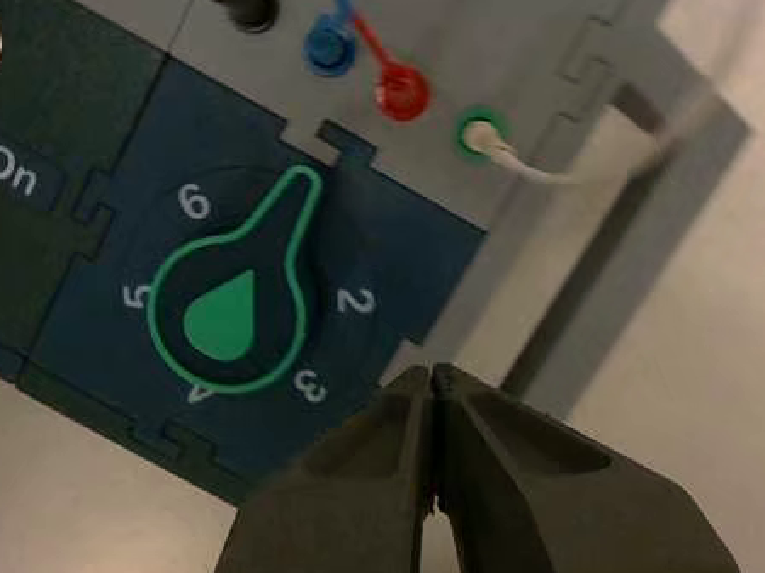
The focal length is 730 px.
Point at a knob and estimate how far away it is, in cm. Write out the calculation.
Position in the image: (232, 313)
Endpoints: (156, 270), (307, 283)
Apparent size = sqrt((307 - 156)**2 + (283 - 270)**2) = 152 px
Physical size ~ 3.9 cm
Distance = focal length * physical size / apparent size = 730 * 3.9 / 152 = 18.7 cm
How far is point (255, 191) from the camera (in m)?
0.200
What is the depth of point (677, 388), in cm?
24.9
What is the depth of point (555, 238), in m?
0.198
